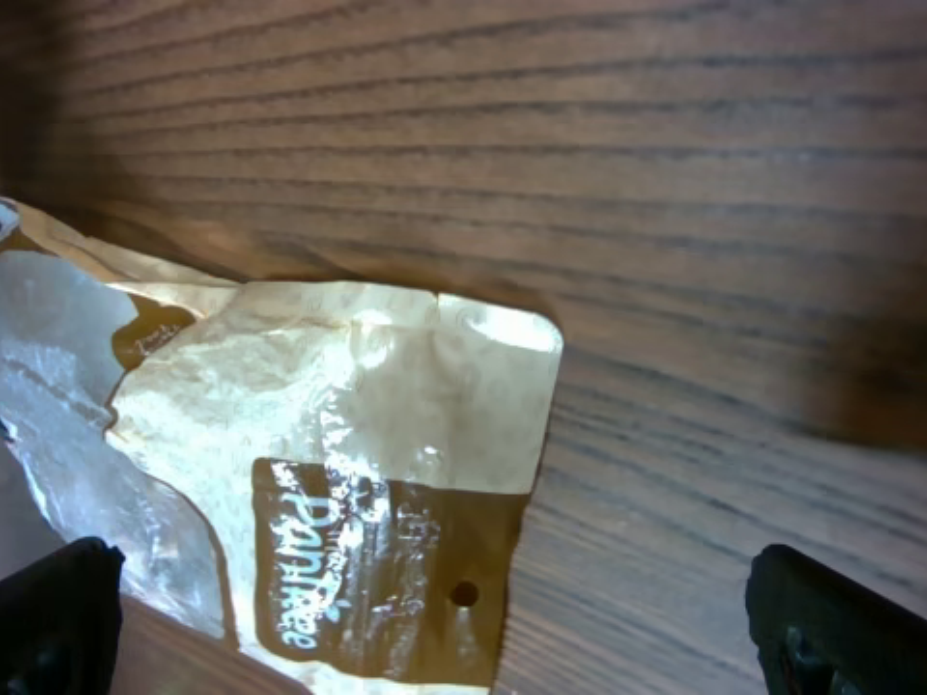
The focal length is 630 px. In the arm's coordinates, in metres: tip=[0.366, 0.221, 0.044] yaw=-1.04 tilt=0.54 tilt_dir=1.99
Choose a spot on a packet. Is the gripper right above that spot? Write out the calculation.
Packet: at (282, 431)
Spot straight below the gripper: (573, 430)
Offset right in the image ≈ -0.058 m
Offset up in the image ≈ -0.004 m
Image right, in the arm's axes = (cos(yaw), sin(yaw)) = (cos(-1.04), sin(-1.04)) = (0.506, -0.862)
Image up, in the arm's axes = (-sin(yaw), cos(yaw)) = (0.862, 0.506)
Move = offset right × image right + offset up × image up = -0.058 × (0.506, -0.862) + (-0.004) × (0.862, 0.506) = (-0.033, 0.048) m
Target = tip + move = (0.366, 0.221) + (-0.033, 0.048) = (0.333, 0.269) m
Distance to move = √((-0.033)² + 0.048²) = 0.058 m
Lined up (within 0.02 m)? 0.058 ≥ 0.02, so no
